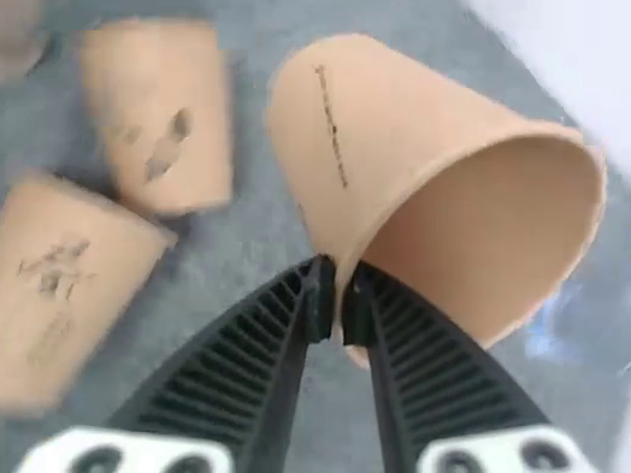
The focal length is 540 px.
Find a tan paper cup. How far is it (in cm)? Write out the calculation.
Location: (152, 72)
Edges: (144, 21), (182, 213)
Apparent span = √((182 − 144)² + (213 − 21)²) = 196 px
Real span ≈ 8.9 cm
Depth = focal length × real span / apparent span = 540 × 8.9 / 196 = 24.5 cm
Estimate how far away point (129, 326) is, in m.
0.284
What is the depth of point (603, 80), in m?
0.472
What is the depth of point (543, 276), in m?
0.175
